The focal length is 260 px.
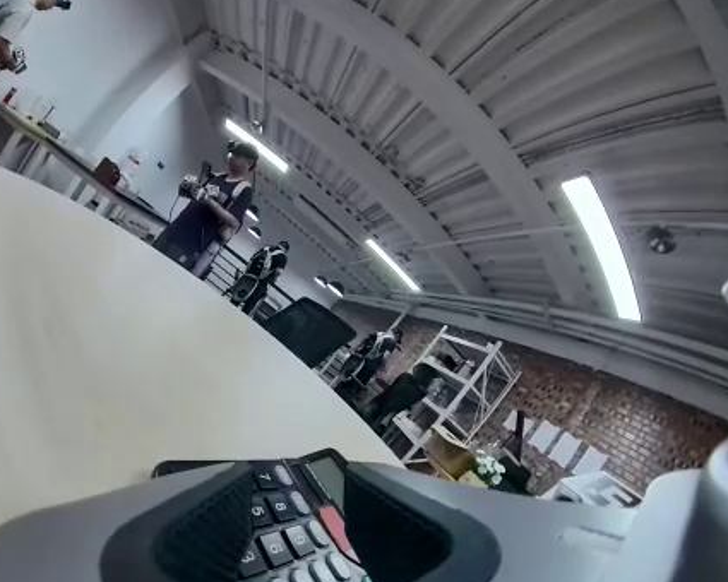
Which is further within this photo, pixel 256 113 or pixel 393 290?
pixel 393 290

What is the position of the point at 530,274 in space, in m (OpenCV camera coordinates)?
(2.110, -0.261, 3.202)

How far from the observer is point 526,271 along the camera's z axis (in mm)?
3197

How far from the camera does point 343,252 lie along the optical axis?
526.0 cm

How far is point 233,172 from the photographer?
1721 millimetres

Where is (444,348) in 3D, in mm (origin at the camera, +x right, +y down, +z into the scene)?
(1209, 815, 3801)

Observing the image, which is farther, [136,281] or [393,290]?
[393,290]

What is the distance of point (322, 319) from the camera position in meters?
1.357

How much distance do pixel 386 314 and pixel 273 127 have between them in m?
3.940

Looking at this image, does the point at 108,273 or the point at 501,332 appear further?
the point at 501,332

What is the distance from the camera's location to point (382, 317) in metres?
5.206

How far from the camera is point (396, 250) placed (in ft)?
16.049

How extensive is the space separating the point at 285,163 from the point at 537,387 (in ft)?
14.321

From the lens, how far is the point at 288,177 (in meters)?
4.676

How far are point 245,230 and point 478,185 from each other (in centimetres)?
411.7

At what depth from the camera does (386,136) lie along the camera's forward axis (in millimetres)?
2904

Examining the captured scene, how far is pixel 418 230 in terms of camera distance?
11.944 feet

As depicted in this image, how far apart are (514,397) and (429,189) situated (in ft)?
8.712

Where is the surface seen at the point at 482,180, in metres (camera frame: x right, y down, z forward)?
(1.227, -1.141, 2.632)

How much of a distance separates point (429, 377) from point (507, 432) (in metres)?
1.171

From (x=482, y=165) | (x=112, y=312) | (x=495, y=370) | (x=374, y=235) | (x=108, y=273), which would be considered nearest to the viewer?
(x=112, y=312)

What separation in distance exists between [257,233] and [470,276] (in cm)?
389.0

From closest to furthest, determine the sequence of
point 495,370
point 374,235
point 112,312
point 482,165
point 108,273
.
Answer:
point 112,312 < point 108,273 < point 482,165 < point 495,370 < point 374,235
